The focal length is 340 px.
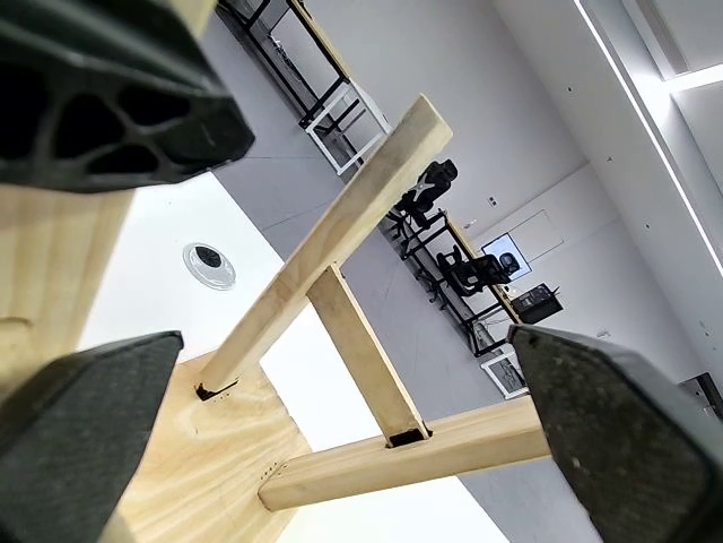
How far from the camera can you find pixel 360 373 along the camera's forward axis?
20.9 cm

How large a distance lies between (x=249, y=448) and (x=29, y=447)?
234 millimetres

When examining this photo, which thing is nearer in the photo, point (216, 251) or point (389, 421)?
point (389, 421)

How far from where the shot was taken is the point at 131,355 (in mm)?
69

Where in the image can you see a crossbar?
(362, 352)

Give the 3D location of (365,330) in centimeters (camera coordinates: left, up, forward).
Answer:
(-0.5, -1.9, 20.2)

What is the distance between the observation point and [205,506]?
216 mm

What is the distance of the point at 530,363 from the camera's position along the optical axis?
86 millimetres

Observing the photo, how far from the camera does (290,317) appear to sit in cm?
22.9

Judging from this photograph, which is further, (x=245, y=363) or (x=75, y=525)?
(x=245, y=363)

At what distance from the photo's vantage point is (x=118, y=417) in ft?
0.218

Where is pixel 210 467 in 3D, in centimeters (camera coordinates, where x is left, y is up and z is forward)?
(9.8, -11.3, 23.0)

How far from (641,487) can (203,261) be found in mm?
348

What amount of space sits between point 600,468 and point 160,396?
93 mm

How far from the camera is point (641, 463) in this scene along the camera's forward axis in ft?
0.178

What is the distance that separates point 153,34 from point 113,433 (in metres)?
0.077

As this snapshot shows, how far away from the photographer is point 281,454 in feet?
0.922

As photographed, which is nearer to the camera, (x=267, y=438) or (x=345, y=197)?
(x=345, y=197)
